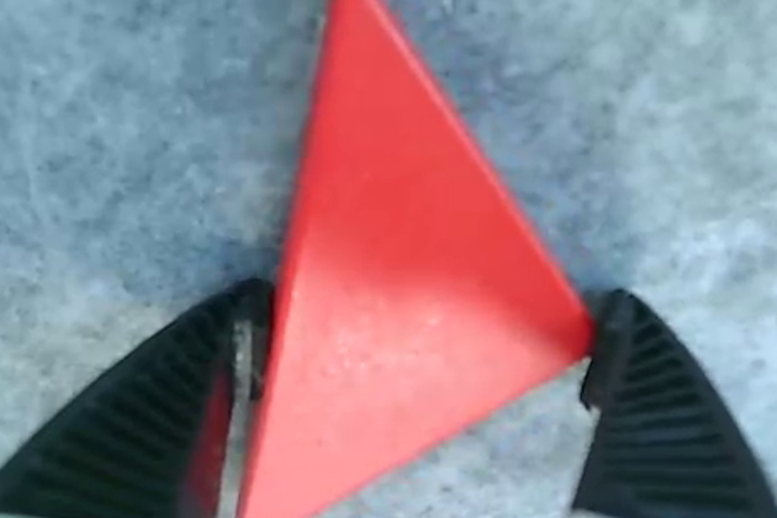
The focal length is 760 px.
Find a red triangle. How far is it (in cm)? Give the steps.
Position in the image: (424, 313)
Endpoints: (284, 251), (580, 304)
Size in pixels = sqrt((580 - 284)**2 + (304 - 251)**2) = 301 px
Real size ~ 4.3 cm
Distance = focal length * real size / size in pixels = 760 * 4.3 / 301 = 10.9 cm
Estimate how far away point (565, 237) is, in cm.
11.4
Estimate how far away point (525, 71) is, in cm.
10.5
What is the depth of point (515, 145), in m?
0.109
